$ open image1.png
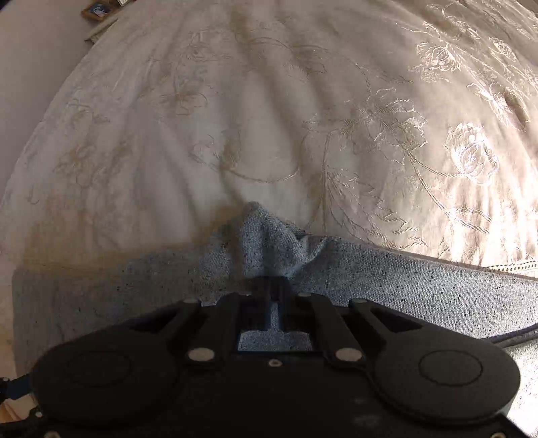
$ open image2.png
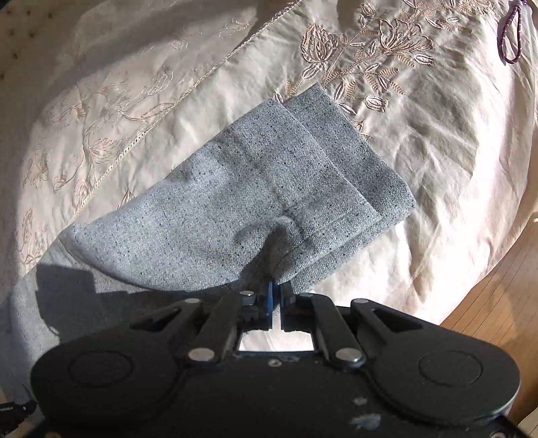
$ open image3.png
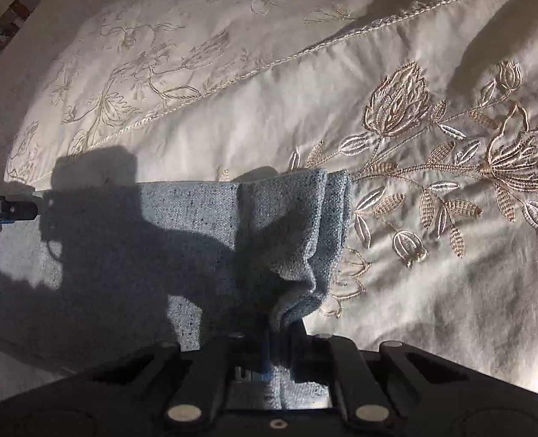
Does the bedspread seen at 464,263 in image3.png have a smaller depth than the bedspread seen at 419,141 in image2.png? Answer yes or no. yes
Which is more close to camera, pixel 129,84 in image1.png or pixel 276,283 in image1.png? pixel 276,283 in image1.png
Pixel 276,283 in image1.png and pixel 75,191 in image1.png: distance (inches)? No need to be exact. 10
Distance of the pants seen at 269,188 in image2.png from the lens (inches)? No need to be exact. 6
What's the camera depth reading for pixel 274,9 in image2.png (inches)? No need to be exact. 9
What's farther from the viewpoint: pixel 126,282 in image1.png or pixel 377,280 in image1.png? pixel 126,282 in image1.png
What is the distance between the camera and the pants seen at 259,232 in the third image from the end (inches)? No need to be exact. 5
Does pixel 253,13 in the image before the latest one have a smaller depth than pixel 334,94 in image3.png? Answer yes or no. no
